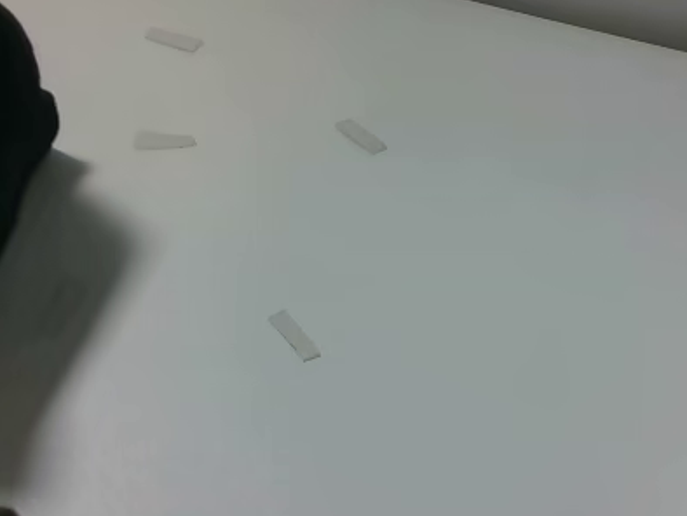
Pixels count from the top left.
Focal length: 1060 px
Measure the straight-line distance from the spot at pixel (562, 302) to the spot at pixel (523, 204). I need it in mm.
69 mm.
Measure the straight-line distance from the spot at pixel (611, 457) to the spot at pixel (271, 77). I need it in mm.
288 mm.
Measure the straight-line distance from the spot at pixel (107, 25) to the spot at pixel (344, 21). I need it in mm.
137 mm.
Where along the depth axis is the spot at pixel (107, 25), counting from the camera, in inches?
24.4 in.
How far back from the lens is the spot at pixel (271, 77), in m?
0.597 m.
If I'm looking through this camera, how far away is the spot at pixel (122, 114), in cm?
56.3 cm.
